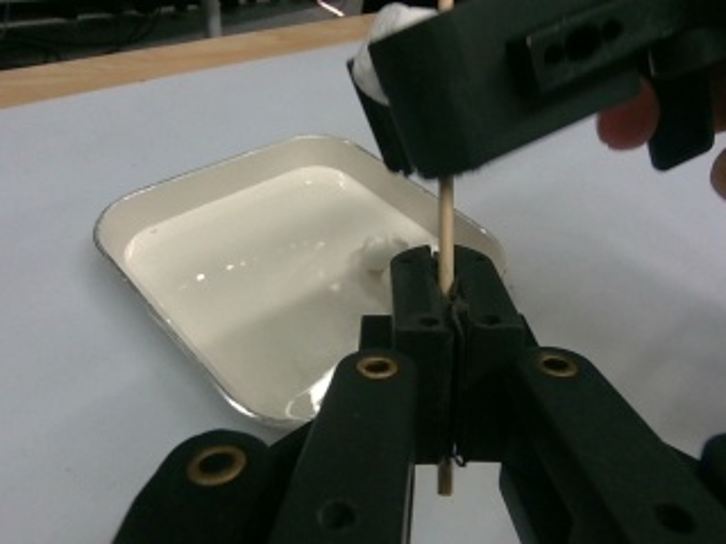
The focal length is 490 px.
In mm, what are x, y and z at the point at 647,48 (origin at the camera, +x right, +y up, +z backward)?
(46, 36, -77)

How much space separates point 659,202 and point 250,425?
0.982ft

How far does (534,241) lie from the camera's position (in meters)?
0.28

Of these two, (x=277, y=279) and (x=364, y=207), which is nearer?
(x=277, y=279)

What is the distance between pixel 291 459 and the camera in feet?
0.22

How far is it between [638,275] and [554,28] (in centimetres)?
23.7

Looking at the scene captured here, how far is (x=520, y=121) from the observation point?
0.08m

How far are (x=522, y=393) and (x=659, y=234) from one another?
0.938 feet

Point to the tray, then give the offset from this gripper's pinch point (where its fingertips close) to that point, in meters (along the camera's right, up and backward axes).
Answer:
(134, 214), offset (-0.124, 0.035, -0.128)

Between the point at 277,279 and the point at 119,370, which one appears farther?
the point at 277,279

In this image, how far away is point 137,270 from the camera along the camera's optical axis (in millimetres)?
229

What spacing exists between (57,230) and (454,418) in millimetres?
234

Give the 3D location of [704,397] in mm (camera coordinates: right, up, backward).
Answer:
(155, -57, -213)

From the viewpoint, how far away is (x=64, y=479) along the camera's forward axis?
16.4cm

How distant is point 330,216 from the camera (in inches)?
10.69

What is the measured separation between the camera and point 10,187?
0.26 metres

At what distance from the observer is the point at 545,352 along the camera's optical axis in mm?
74

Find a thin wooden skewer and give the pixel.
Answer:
(445, 214)
